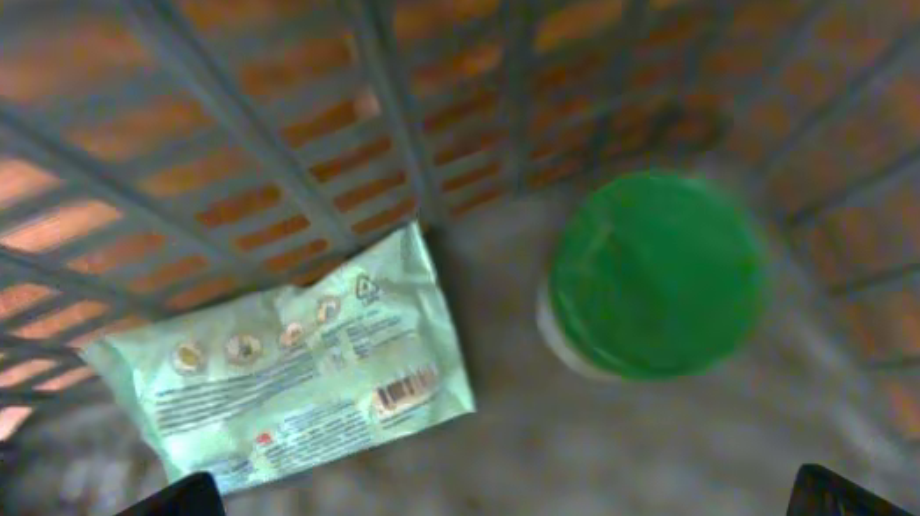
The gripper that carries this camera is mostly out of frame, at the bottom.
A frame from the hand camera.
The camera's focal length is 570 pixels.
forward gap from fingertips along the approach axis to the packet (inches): 4
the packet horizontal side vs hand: left
